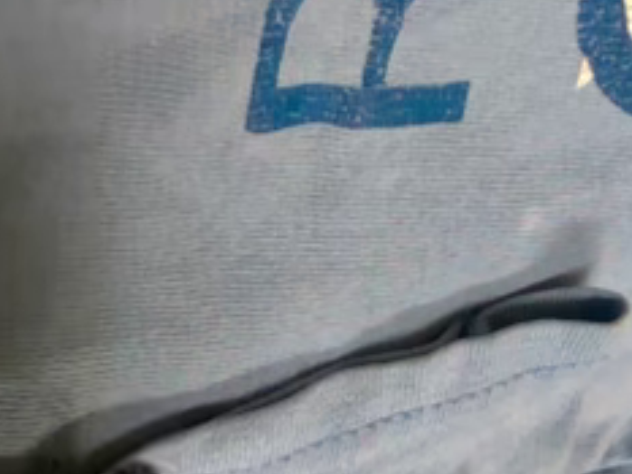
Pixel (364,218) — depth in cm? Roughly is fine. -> 12 centimeters.
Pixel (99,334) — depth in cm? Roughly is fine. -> 11 centimeters.
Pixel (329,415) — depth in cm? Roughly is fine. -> 14 centimeters.
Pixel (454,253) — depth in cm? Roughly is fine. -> 14 centimeters.
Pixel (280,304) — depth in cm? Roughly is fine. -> 12 centimeters.
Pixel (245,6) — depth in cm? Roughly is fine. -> 10 centimeters.
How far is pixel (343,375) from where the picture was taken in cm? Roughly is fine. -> 14 centimeters.
